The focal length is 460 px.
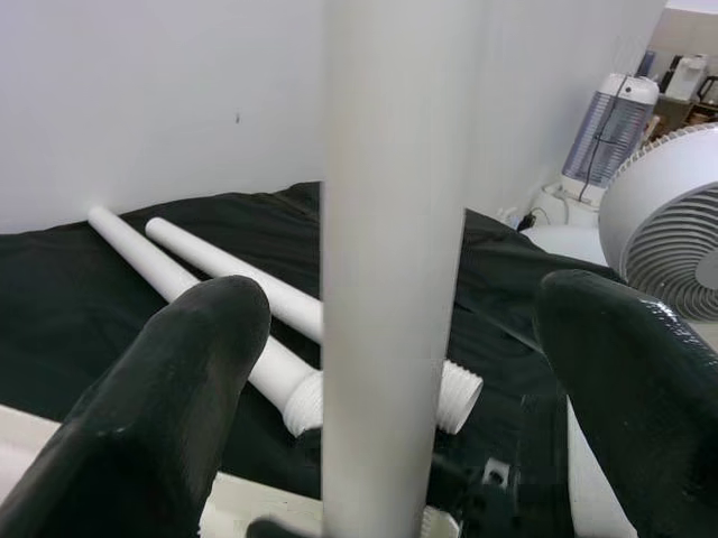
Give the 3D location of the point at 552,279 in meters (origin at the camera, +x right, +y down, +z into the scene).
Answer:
(0.041, 0.003, 0.098)

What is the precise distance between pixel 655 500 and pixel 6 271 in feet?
1.516

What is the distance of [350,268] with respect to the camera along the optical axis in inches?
3.78

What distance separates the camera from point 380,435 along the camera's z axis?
11.2 centimetres

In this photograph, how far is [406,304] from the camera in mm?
98

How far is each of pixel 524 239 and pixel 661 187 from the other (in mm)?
178

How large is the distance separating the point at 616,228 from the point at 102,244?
22.67 inches

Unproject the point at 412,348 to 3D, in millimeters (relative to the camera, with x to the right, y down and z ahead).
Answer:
(11, 19, 103)

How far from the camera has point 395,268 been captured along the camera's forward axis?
94 millimetres

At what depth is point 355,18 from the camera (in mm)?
82

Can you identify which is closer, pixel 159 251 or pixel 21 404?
pixel 21 404

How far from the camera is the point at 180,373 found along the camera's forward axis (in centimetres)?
6.2

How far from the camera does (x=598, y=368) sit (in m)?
0.076

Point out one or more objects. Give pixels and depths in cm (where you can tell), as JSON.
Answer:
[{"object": "white fan", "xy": [672, 224], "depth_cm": 50.7}, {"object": "tower appliance", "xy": [611, 133]}]

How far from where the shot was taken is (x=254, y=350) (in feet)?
0.305

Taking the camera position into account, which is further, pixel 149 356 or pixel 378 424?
pixel 378 424

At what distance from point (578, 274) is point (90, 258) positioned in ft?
1.454

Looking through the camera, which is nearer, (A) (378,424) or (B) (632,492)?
(B) (632,492)
